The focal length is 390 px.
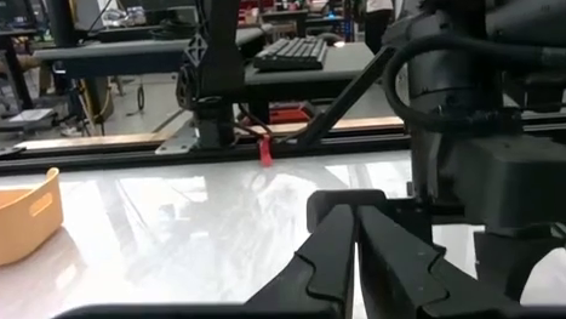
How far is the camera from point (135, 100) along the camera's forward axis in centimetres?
460.7

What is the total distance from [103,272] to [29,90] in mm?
4993

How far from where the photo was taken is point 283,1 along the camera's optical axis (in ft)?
13.495

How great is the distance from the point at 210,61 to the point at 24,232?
0.899 ft

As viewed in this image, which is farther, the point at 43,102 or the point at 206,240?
the point at 43,102

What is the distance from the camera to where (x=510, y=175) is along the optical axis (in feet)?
0.523

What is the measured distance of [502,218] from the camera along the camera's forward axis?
0.166m

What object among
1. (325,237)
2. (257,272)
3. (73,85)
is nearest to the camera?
(325,237)

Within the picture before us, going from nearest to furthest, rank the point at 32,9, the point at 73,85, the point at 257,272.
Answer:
1. the point at 257,272
2. the point at 73,85
3. the point at 32,9

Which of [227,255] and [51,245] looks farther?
[51,245]

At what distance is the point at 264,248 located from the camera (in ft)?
1.196

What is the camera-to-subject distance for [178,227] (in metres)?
0.415

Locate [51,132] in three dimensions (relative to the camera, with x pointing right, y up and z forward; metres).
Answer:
(-2.163, 0.252, 3.883)

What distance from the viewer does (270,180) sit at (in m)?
0.500

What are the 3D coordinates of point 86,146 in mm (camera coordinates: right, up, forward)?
(-313, 22, 659)

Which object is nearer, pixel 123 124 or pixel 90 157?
pixel 90 157

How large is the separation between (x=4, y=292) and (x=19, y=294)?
0.051 feet

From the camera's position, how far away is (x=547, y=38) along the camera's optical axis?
0.554ft

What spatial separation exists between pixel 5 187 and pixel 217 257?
0.382 metres

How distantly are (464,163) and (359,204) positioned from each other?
61mm

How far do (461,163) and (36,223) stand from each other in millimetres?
387

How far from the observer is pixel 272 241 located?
0.372 metres

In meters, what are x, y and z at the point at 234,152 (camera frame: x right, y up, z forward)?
(-0.068, 0.010, 0.570)
